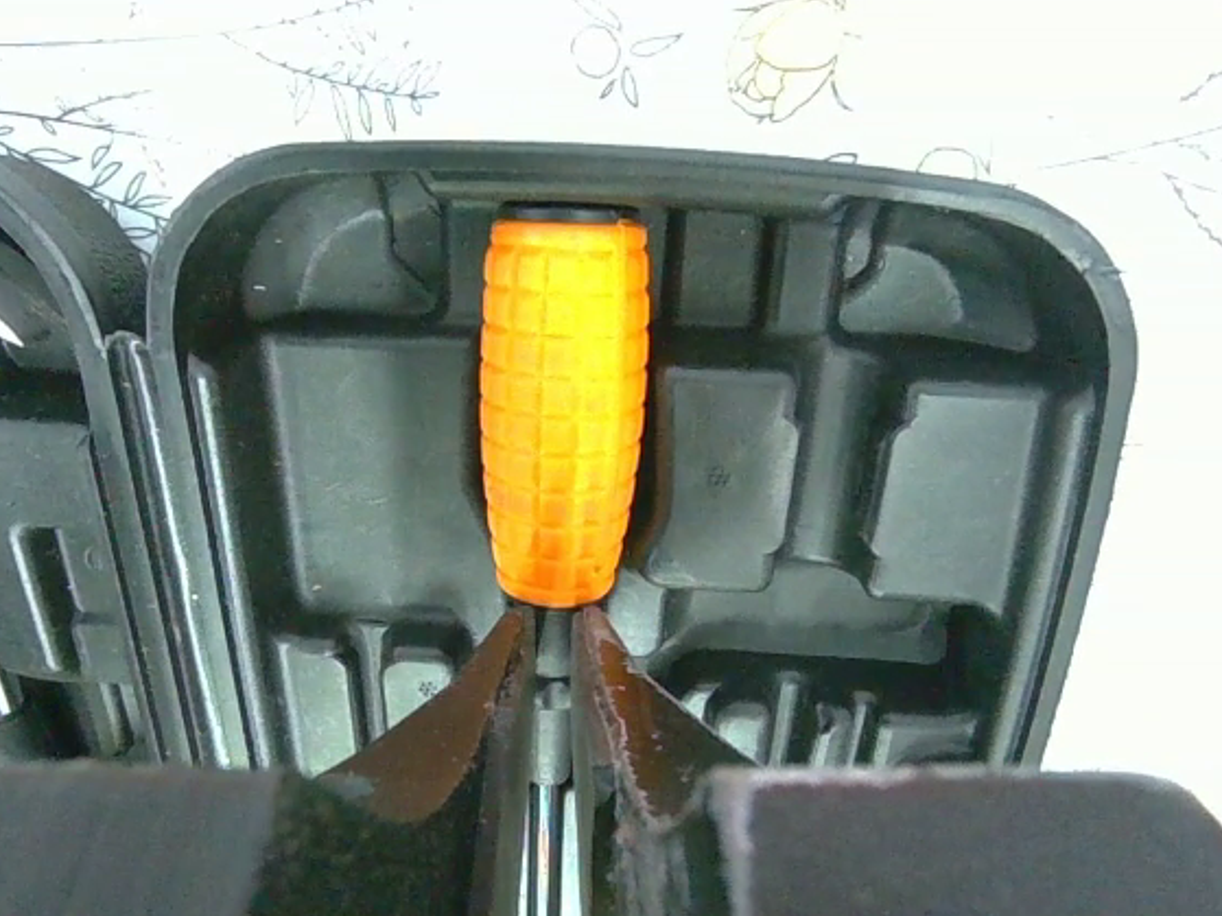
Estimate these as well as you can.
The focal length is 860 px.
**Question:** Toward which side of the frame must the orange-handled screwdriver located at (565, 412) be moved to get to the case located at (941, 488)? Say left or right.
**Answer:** right

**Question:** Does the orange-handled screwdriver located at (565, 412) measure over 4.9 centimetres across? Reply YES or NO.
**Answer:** NO

